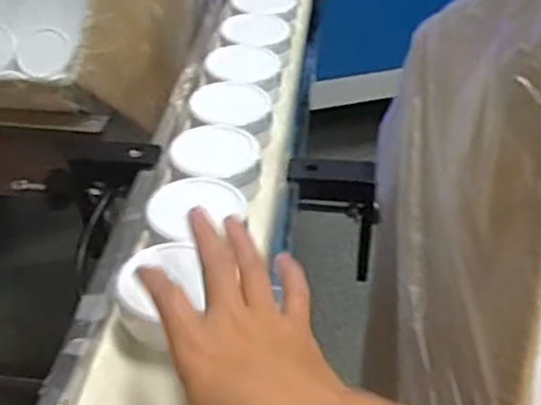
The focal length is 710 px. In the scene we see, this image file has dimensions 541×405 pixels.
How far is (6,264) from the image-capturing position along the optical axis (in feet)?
4.754

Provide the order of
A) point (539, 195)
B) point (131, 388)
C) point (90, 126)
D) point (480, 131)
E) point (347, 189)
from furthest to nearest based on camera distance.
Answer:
point (90, 126)
point (347, 189)
point (131, 388)
point (480, 131)
point (539, 195)

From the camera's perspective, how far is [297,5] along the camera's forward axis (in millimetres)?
850

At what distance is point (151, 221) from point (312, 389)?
9.58 inches

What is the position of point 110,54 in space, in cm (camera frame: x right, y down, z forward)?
(-17.9, -16.5, 81.6)

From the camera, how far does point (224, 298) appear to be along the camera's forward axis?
385mm

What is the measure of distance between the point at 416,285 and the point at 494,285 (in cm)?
8.2

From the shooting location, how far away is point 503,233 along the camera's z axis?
359 millimetres

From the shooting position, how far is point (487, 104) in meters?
0.374

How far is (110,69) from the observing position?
2.673ft

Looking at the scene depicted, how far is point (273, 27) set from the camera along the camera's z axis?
0.788m

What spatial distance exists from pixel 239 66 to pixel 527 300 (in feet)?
1.468

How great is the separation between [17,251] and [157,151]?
3.125 ft

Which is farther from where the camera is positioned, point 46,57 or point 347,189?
point 46,57

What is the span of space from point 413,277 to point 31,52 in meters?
0.704

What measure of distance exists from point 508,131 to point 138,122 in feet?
1.873

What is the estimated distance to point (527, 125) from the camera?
34.4 centimetres

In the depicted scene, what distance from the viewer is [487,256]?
0.372 m

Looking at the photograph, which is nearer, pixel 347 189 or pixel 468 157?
pixel 468 157

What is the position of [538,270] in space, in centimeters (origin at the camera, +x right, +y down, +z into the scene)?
(12.9, 3.3, 33.6)

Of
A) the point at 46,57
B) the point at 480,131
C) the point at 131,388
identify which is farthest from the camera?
the point at 46,57

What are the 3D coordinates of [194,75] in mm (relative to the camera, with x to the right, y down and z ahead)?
(-78, -131, 747)
